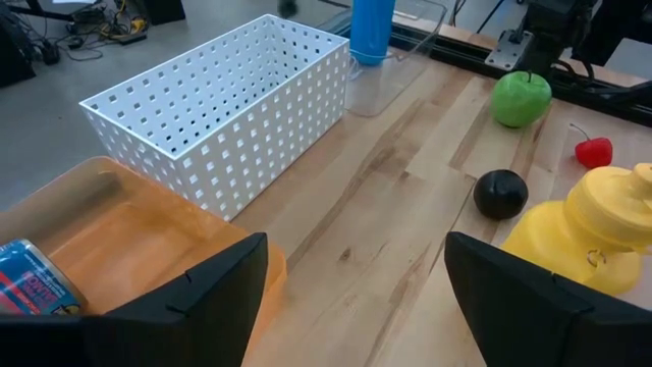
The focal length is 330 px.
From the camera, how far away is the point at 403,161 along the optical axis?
455 millimetres

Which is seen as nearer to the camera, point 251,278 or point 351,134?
point 251,278

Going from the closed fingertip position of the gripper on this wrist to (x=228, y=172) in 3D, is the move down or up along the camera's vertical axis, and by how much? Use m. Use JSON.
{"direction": "up", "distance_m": 0.033}

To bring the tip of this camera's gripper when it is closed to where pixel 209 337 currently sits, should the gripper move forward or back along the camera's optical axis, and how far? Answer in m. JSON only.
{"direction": "back", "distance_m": 0.044}

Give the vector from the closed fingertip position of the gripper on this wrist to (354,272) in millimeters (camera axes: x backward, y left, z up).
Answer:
(-231, -16, -70)

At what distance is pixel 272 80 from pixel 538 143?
0.423 m

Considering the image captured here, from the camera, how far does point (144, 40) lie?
254.6 cm

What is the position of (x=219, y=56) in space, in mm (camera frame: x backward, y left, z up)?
(-434, 144, 171)

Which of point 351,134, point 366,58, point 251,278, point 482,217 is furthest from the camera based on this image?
point 366,58

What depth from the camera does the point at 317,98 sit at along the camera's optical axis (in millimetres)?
423

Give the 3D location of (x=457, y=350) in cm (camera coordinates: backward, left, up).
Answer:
(-29.2, -11.5, -14.6)

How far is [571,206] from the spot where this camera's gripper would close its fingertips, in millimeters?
154

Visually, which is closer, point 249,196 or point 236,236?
point 236,236

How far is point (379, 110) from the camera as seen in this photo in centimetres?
53.0

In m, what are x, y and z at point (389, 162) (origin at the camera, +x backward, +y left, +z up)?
(-0.454, -0.083, 0.033)

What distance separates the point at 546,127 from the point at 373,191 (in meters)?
0.321

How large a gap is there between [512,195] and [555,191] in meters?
0.112

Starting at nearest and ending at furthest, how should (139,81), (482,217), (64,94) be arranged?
1. (139,81)
2. (482,217)
3. (64,94)

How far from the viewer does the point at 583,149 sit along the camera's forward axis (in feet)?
1.490

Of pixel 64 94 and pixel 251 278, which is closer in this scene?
pixel 251 278

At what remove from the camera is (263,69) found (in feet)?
1.682

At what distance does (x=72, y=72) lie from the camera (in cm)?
219.1

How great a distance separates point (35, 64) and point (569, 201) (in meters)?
3.077

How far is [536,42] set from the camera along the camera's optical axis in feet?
1.824

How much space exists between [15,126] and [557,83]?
2466 mm

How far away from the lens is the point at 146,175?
33.0cm

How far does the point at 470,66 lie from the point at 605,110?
233 millimetres
